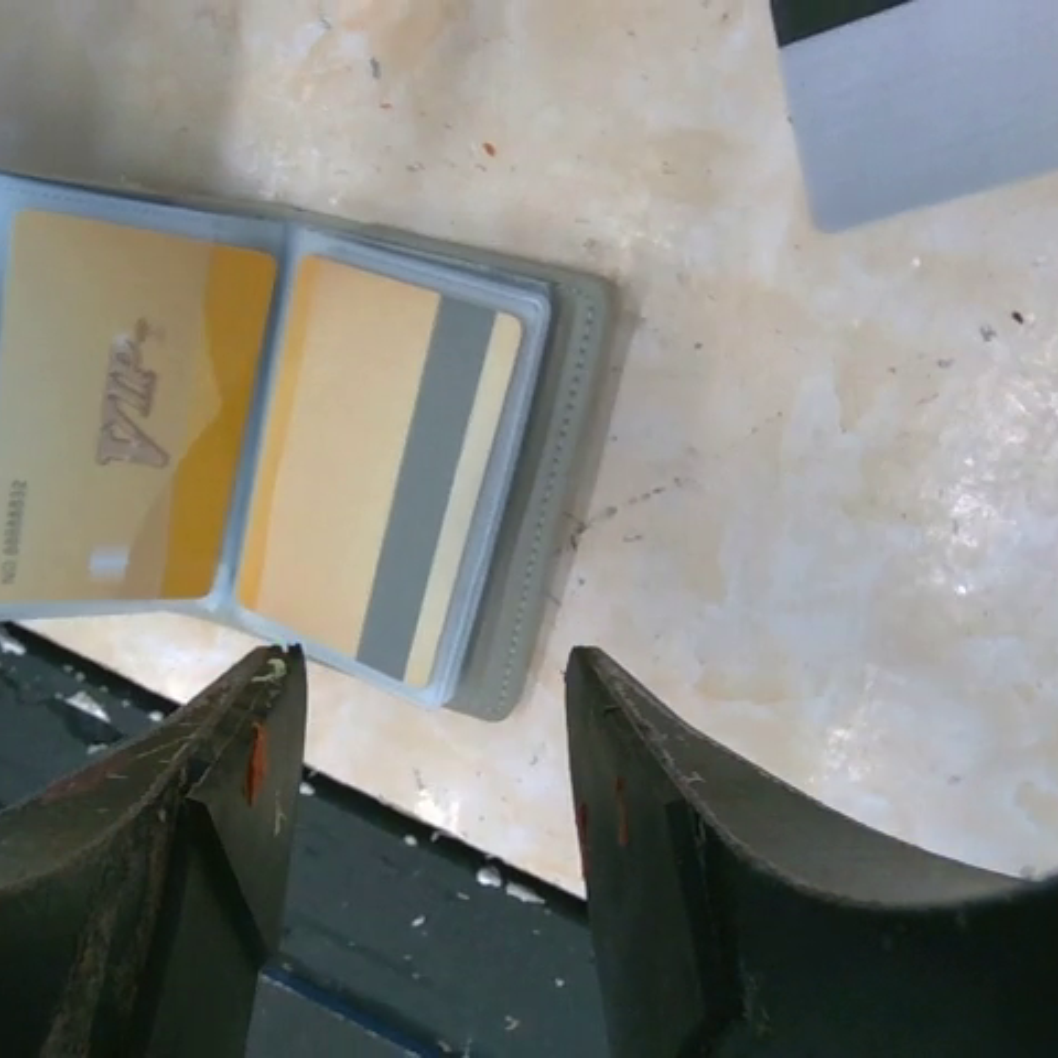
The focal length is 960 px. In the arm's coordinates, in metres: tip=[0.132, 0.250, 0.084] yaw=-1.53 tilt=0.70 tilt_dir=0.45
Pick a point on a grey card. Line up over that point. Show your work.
Grey card: pixel (1039, 89)
Where the gripper would land: (535, 555)
Offset right in the picture ≈ 0.090 m
Offset up in the picture ≈ 0.092 m
Picture right, in the arm's axes = (cos(yaw), sin(yaw)) = (cos(-1.53), sin(-1.53)) = (0.041, -0.999)
Picture up, in the arm's axes = (-sin(yaw), cos(yaw)) = (0.999, 0.041)
Move = offset right × picture right + offset up × picture up = 0.090 × (0.041, -0.999) + 0.092 × (0.999, 0.041) = (0.096, -0.086) m
New position = tip + move = (0.132, 0.250) + (0.096, -0.086) = (0.228, 0.164) m
Distance to move = √(0.096² + (-0.086)²) = 0.129 m
Lined up before moving (within 0.02 m)? 0.129 ≥ 0.02, so no
